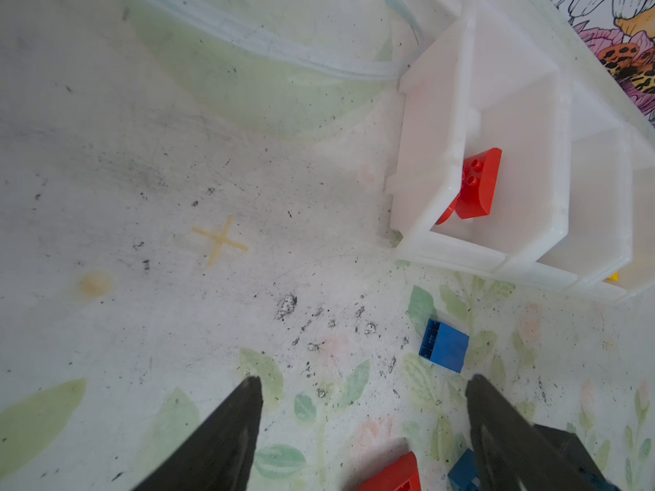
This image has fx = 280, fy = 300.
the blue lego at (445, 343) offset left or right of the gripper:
Right 7 cm.
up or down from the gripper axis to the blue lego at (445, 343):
Down.
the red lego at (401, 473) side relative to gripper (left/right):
Right.
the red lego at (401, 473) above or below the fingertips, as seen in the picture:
Below.
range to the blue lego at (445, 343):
23 cm.
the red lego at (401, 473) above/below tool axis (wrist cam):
Down 15 cm.
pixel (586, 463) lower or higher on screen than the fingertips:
Lower.
